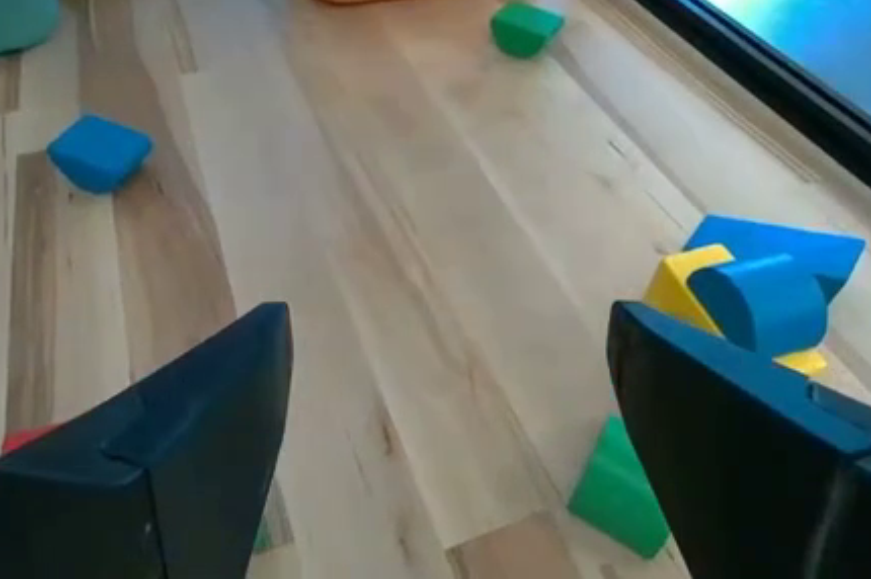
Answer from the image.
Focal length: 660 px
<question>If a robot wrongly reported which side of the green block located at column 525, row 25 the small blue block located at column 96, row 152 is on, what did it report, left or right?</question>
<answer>right</answer>
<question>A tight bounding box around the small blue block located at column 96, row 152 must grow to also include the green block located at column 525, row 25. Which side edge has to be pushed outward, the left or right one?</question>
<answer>right</answer>
